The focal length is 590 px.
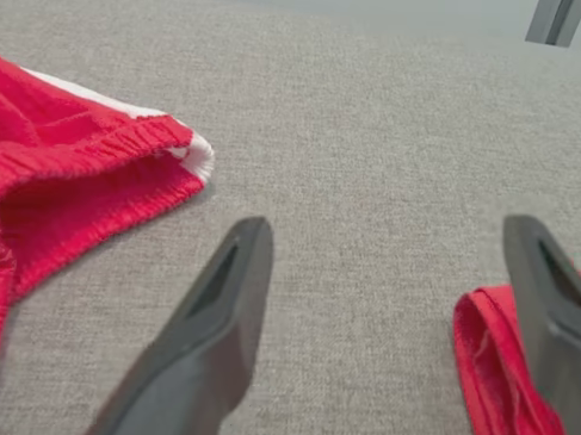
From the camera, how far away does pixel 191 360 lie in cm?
8.1

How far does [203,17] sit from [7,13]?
86 millimetres

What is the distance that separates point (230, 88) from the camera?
0.806ft

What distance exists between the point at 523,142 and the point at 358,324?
4.51 inches

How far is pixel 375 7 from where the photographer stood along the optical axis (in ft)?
1.741

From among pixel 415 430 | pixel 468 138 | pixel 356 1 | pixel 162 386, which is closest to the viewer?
pixel 162 386

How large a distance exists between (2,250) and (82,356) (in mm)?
34

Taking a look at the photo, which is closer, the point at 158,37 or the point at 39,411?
the point at 39,411

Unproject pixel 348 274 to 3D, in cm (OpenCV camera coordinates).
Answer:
(1.8, 1.8, 18.4)

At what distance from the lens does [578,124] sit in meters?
0.243

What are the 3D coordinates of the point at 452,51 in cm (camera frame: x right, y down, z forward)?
(8.0, -8.3, 28.0)

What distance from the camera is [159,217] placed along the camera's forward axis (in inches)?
7.74

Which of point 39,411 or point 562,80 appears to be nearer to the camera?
point 39,411

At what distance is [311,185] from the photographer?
0.209 meters

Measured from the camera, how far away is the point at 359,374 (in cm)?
16.3

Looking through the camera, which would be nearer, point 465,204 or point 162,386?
point 162,386

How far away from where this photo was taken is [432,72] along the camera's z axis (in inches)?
10.43

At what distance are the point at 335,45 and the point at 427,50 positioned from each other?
4.6 cm

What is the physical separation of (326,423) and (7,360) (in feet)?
0.264

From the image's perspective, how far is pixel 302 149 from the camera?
0.727 feet

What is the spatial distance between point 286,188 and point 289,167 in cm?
1.1

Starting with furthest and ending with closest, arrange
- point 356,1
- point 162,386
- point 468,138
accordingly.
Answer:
1. point 356,1
2. point 468,138
3. point 162,386

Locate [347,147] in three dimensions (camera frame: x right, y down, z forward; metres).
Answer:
(0.021, -0.027, 0.224)
